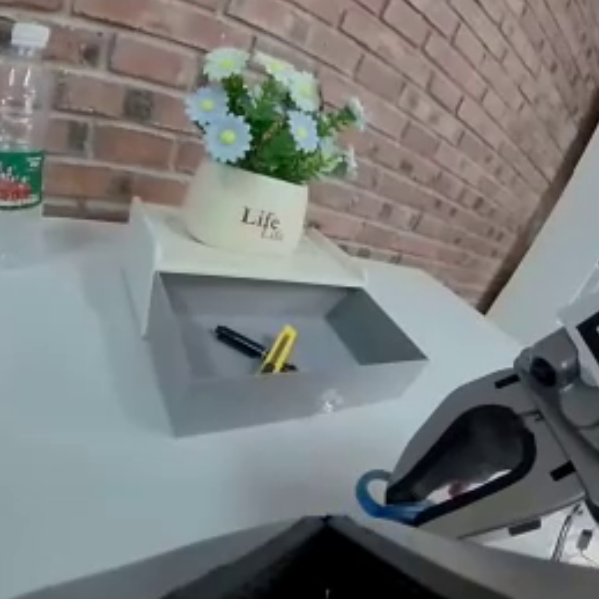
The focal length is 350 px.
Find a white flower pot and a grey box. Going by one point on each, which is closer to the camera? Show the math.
White flower pot: at (234, 211), depth ≈ 30.5 cm
Grey box: at (352, 355), depth ≈ 39.2 cm
Compare the depths: 30.5 < 39.2
Closer: white flower pot
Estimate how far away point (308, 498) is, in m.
0.226
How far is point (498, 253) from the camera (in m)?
1.207
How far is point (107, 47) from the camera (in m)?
0.321
